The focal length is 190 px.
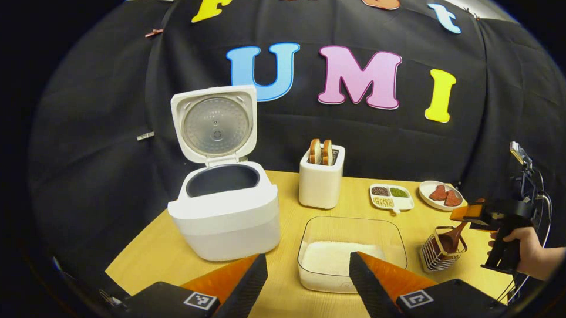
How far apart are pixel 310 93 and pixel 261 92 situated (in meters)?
0.21

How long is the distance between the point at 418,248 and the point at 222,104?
0.70 metres

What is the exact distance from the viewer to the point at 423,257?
296 millimetres

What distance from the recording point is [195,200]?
1.057 feet

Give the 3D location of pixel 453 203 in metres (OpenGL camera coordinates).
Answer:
(0.637, -0.178, -0.468)

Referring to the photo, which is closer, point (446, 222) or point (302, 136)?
point (446, 222)

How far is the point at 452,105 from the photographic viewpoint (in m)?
0.58

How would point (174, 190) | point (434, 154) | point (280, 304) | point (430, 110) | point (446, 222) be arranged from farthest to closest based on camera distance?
1. point (174, 190)
2. point (434, 154)
3. point (430, 110)
4. point (446, 222)
5. point (280, 304)

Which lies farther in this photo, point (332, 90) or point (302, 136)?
point (302, 136)

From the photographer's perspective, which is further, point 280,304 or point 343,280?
point 280,304

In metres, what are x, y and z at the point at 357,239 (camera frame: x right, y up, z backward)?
(0.178, -0.221, -0.388)

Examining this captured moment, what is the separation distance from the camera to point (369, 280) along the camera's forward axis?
0.09 meters

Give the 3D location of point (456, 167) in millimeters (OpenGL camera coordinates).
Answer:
(929, -30, -689)

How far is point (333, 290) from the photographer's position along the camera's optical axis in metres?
0.27

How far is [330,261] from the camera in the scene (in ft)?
1.10

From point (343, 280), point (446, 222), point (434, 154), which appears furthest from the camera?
point (434, 154)

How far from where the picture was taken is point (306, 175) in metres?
0.53

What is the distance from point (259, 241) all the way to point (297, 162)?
548mm

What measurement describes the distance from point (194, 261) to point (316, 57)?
0.90 metres

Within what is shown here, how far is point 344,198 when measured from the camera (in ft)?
2.03

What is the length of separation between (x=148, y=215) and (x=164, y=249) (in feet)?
2.13

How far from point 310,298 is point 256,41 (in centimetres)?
100.5

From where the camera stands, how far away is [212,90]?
1.481 feet
